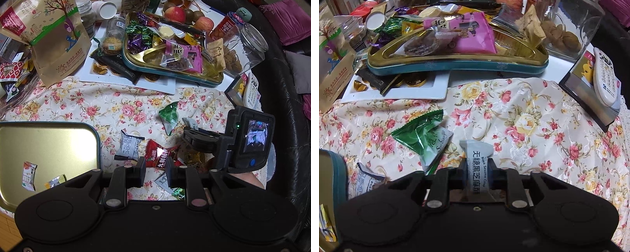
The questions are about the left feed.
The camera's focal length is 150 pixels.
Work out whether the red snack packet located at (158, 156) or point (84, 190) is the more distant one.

The red snack packet located at (158, 156) is the farther one.

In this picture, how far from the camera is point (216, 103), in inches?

I'd say 15.7 in.

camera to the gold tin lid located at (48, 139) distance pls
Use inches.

Approximately 9.8 in.

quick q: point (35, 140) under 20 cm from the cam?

No.

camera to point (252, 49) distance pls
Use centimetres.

Roughly 32.8 cm from the viewpoint.

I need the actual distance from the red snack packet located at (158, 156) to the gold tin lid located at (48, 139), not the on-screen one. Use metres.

Just about 0.244 m.

